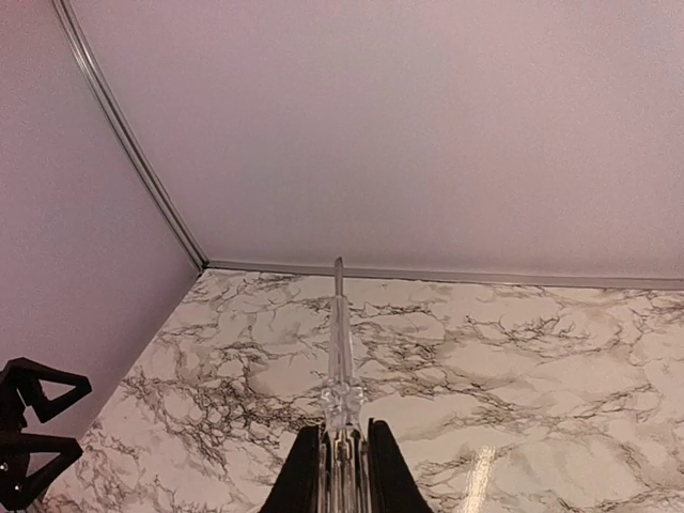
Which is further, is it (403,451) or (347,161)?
(347,161)

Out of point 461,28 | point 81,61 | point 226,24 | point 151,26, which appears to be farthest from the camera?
point 81,61

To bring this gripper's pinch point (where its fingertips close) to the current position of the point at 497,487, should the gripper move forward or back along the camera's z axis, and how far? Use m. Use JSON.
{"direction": "forward", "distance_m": 0.244}

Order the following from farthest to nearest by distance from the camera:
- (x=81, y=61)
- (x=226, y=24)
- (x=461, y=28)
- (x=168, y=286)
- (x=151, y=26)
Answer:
(x=168, y=286) → (x=81, y=61) → (x=151, y=26) → (x=226, y=24) → (x=461, y=28)

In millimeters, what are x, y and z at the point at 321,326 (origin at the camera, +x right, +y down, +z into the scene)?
(-22, 126, 634)

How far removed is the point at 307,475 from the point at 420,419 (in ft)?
1.412

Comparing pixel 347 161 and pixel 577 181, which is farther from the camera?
pixel 347 161

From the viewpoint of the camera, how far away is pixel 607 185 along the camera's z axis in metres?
0.420

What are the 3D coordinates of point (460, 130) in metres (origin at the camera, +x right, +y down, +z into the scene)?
(0.176, -0.171, 0.475)

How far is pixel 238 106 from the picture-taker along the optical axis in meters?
0.594

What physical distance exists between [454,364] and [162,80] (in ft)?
2.356

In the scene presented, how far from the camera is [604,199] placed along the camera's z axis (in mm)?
434

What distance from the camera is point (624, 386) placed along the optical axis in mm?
358

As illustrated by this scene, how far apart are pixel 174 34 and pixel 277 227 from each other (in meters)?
0.435

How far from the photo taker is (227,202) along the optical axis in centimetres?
77.5

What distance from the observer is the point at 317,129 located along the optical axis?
567 millimetres

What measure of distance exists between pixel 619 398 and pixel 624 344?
0.288ft

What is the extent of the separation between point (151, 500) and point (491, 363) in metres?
0.558

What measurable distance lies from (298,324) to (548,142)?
19.84 inches

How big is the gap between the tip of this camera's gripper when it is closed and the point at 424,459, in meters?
0.382

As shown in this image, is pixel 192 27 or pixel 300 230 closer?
pixel 192 27

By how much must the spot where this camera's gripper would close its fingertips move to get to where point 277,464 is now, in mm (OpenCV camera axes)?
(-80, 240, 357)

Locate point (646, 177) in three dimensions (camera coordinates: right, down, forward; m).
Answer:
(0.440, -0.107, 0.382)

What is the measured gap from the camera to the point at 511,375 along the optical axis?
44.4 cm

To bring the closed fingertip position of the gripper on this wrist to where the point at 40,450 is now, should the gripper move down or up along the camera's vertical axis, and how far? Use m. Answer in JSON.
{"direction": "down", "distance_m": 0.085}

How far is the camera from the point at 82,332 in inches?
26.19

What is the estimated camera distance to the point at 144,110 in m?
0.683
